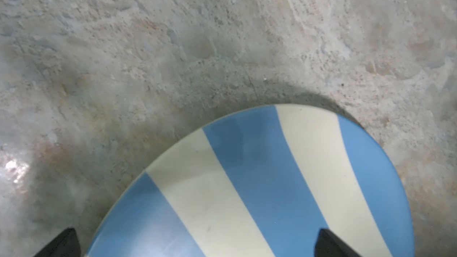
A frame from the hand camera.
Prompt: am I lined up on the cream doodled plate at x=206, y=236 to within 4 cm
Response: yes

